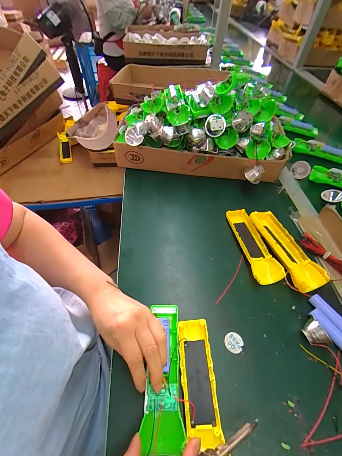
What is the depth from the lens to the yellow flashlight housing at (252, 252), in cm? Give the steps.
Edges: (227, 211), (276, 282)
Real size parallel to the image plane ≈ 16.7 cm
Size in the image = √((276 - 227)² + (282 - 211)²) = 86 px
Focal length ≈ 210 px
Distance = focal length × real size / size in the image = 210 × 16.7 / 86 = 40.8 cm
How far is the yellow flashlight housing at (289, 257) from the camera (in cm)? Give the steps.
Edges: (250, 213), (319, 288)
Real size parallel to the image plane ≈ 18.5 cm
Size in the image = √((319 - 250)² + (288 - 213)²) = 102 px
Distance = focal length × real size / size in the image = 210 × 18.5 / 102 = 38.1 cm
